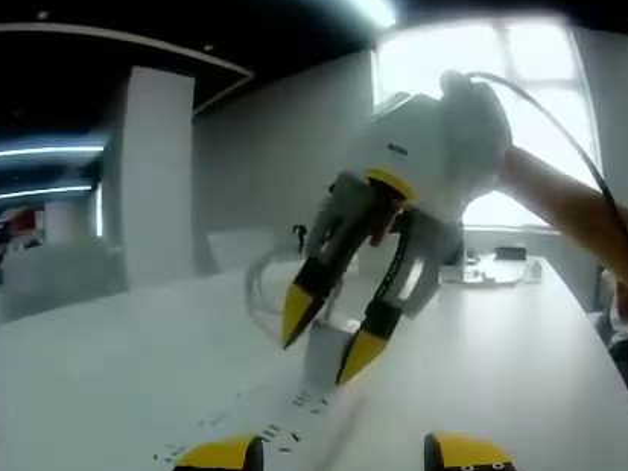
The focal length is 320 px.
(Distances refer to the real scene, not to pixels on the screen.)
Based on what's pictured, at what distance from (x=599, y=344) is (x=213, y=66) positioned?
330.0 centimetres

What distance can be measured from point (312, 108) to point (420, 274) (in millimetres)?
2688

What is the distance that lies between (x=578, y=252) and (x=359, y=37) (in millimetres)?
2343

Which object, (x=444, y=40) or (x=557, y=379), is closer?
(x=557, y=379)

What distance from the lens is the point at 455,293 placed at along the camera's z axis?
2.061 feet

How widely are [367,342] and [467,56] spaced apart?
2.451 meters

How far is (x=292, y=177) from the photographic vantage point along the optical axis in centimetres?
276.3

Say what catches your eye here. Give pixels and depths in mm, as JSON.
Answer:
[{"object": "strip", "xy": [292, 417], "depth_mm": 193}]

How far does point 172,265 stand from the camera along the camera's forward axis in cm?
274.6

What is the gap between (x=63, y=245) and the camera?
35.22 inches

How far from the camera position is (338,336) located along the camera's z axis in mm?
234

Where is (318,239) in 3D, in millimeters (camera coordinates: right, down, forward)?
(3, 3, 232)

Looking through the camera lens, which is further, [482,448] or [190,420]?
[190,420]

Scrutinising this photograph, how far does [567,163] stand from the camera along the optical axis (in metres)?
1.536

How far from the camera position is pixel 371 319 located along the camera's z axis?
0.206 meters

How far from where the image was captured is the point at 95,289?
38.04 inches

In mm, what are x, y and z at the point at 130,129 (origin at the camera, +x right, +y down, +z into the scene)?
(-1612, -989, 2401)

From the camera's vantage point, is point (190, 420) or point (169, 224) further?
point (169, 224)
